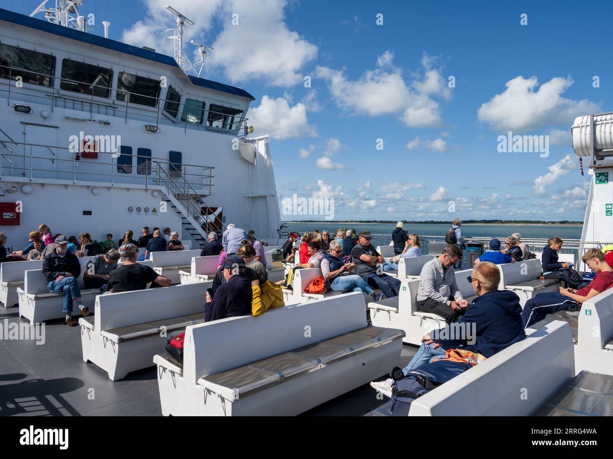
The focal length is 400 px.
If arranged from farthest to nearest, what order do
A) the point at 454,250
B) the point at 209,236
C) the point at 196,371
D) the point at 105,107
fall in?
the point at 105,107
the point at 209,236
the point at 454,250
the point at 196,371

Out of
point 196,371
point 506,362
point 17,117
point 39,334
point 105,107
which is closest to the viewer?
point 506,362

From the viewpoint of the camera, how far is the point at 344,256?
8676 mm

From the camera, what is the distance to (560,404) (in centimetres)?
283

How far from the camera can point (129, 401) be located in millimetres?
3972

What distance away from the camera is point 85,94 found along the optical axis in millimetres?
13571

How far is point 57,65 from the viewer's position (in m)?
12.9

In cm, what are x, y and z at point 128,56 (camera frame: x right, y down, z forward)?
(-629, -609, 1404)

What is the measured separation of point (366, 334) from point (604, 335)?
2376mm

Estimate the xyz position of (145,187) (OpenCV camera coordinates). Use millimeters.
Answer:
(-5213, -1381, 12928)

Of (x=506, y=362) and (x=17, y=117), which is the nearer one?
(x=506, y=362)

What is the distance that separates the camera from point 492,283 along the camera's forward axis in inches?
131

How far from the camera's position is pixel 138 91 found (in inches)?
582

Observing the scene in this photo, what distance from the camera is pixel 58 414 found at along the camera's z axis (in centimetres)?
361

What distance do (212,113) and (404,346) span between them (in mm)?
14659

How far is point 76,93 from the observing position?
13.4 meters

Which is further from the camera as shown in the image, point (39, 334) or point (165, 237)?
point (165, 237)

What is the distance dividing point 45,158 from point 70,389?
9.37 meters

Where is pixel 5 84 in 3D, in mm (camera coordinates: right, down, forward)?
(-9247, -4461, 12234)

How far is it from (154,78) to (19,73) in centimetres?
415

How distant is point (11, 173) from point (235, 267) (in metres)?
10.8

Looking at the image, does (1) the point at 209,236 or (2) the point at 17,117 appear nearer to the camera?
(1) the point at 209,236
